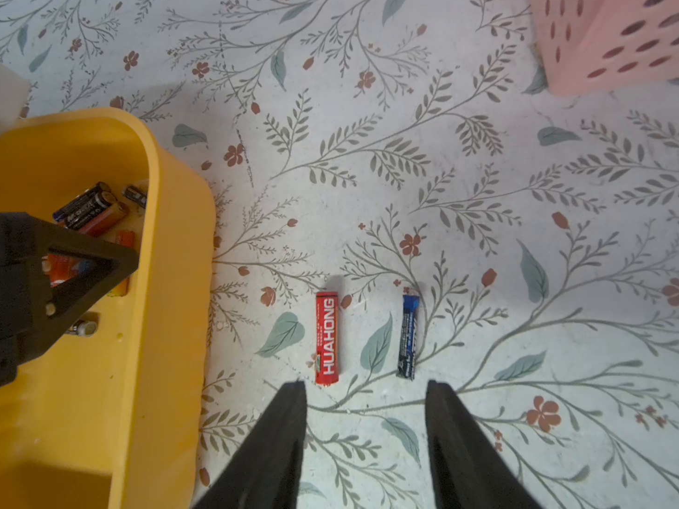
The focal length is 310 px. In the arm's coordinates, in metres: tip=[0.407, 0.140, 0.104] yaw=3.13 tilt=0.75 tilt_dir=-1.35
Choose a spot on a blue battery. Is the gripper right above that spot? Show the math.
Blue battery: at (406, 335)
Going straight down, the gripper lands at: (396, 363)
Error right in the image ≈ 0.006 m
Error up in the image ≈ 0.013 m
Image right, in the arm's axes = (cos(yaw), sin(yaw)) = (cos(3.13), sin(3.13)) = (-1.000, 0.012)
Image up, in the arm's axes = (-sin(yaw), cos(yaw)) = (-0.012, -1.000)
Move = error right × image right + error up × image up = 0.006 × (-1.000, 0.012) + 0.013 × (-0.012, -1.000) = (-0.006, -0.013) m
Target = tip + move = (0.407, 0.140) + (-0.006, -0.013) = (0.401, 0.127) m
Length of the move = √((-0.006)² + (-0.013)²) = 0.014 m
Lined up (within 0.02 m)? 0.014 < 0.02, so yes
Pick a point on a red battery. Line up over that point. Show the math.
Red battery: at (327, 337)
Going straight down, the gripper lands at: (396, 363)
Error right in the image ≈ -0.039 m
Error up in the image ≈ 0.012 m
Image right, in the arm's axes = (cos(yaw), sin(yaw)) = (cos(3.13), sin(3.13)) = (-1.000, 0.012)
Image up, in the arm's axes = (-sin(yaw), cos(yaw)) = (-0.012, -1.000)
Move = error right × image right + error up × image up = -0.039 × (-1.000, 0.012) + 0.012 × (-0.012, -1.000) = (0.039, -0.012) m
Target = tip + move = (0.407, 0.140) + (0.039, -0.012) = (0.446, 0.128) m
Length of the move = √(0.039² + (-0.012)²) = 0.041 m
Lined up before the move (within 0.02 m)? 0.041 ≥ 0.02, so no
